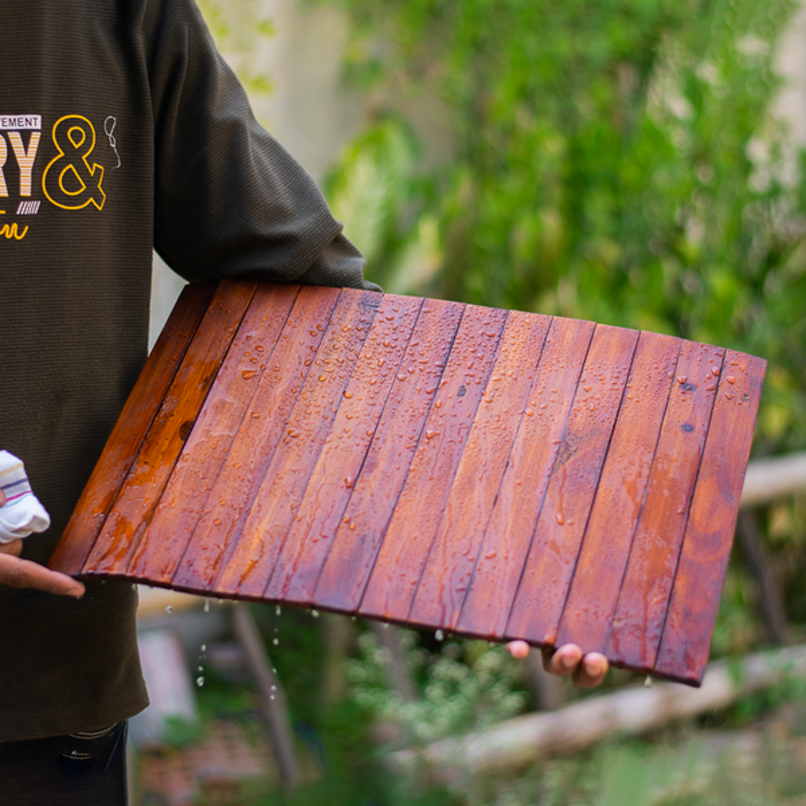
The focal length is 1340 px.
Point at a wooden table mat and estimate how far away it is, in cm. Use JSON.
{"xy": [433, 469], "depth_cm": 114.5}
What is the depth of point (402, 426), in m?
1.171
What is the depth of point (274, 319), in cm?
125.0
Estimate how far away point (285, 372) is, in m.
1.215
